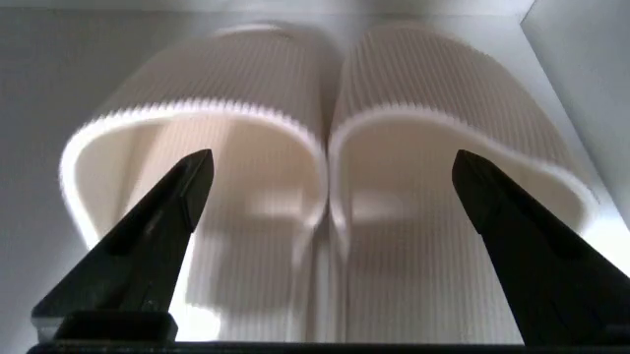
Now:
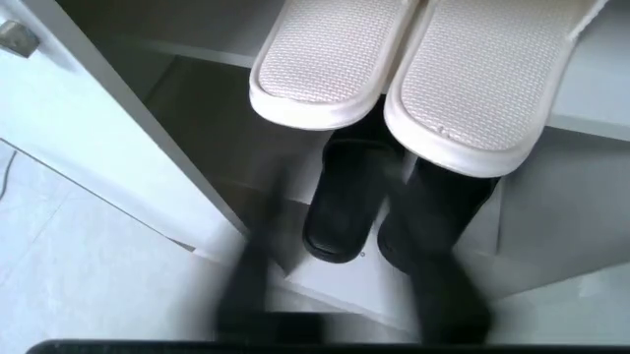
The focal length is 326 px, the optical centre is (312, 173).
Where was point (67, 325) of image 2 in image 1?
out of view
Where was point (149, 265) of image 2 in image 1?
out of view
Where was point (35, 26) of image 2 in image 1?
out of view
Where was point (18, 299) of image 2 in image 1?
out of view
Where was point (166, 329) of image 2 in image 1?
out of view
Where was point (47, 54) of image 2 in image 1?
out of view
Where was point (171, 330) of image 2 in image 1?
out of view
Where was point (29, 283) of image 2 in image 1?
out of view
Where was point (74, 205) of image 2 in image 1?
out of view
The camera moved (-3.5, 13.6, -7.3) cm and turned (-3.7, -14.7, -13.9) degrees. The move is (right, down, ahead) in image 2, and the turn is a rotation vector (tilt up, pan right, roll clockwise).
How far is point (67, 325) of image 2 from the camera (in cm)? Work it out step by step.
Match in image 1: out of view, so can't triangulate
Depth by eye ≈ 79.4 cm
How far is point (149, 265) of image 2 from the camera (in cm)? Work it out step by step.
Match in image 1: out of view, so can't triangulate
Depth by eye ≈ 82.7 cm
